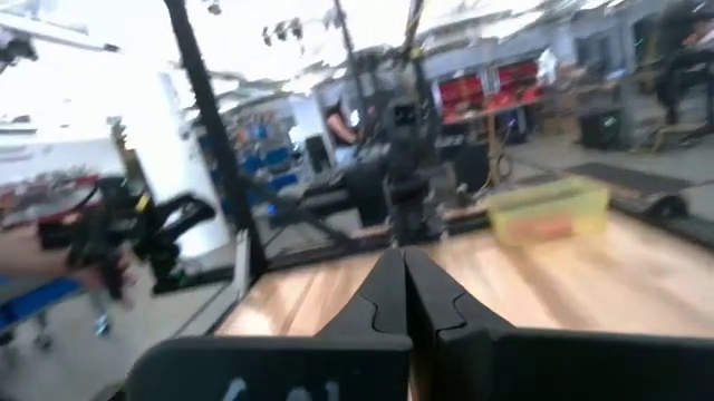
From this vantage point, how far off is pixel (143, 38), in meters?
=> approximately 3.751 meters
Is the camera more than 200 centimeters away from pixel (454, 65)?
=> yep
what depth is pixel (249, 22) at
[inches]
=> approximately 144.1 inches
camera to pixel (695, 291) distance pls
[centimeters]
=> approximately 43.2 centimeters
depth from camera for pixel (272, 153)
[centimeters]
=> approximately 404.1 centimeters
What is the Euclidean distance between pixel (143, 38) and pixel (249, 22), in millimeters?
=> approximately 1151 millimeters
